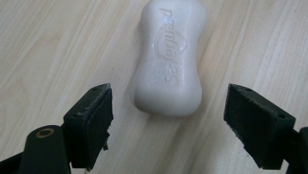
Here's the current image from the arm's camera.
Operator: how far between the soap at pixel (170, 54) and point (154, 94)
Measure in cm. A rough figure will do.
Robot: That's roughly 3 cm.
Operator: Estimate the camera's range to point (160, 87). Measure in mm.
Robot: 113 mm, roughly.
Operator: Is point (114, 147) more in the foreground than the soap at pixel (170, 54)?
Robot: No.
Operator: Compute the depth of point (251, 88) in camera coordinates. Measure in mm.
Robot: Close to 136 mm.
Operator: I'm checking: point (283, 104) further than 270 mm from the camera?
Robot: No.
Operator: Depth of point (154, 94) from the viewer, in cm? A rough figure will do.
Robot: Approximately 11 cm.
